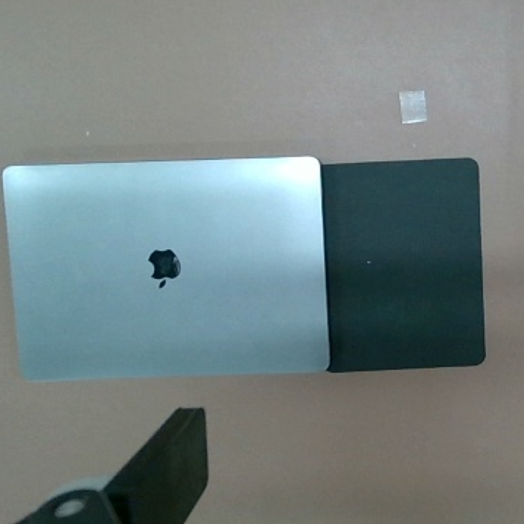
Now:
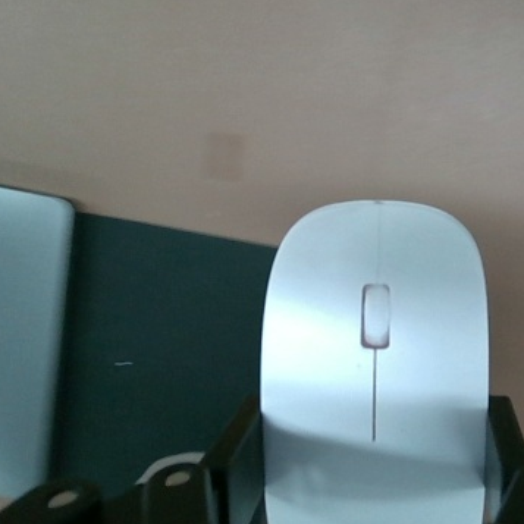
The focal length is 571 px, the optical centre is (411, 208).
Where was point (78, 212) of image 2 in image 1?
[322, 164]
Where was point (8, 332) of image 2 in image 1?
[294, 256]
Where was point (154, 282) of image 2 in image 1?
[387, 199]
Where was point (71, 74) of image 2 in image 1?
[303, 73]
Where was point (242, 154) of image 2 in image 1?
[431, 101]
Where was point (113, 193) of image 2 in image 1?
[347, 146]
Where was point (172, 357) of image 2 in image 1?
[408, 248]
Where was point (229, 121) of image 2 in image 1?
[418, 81]
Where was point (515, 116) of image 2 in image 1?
out of view
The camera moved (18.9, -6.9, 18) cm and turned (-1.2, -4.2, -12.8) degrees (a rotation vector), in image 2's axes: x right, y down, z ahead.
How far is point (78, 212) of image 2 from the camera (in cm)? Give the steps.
Match in image 1: (322, 164)
Lens distortion: small
Corrected for the turn = (322, 164) rotated by (1.2, 4.2, 12.8) degrees = (377, 139)
Parallax in x = 377 - 78 = 299 px
Pixels from centre = 377 - 411 = -34 px
Depth = (focal length · move right - pixels from centre · move ahead) / parallax = (571 · 18.9 - (-34) · 18) / 299 = (10791.9 - (-612)) / 299 = 11403.9 / 299 = 38.1 cm
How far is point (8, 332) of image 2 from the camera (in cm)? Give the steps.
Match in image 1: (294, 256)
Lens distortion: too large to triangulate
Estimated depth ≈ 37.3 cm
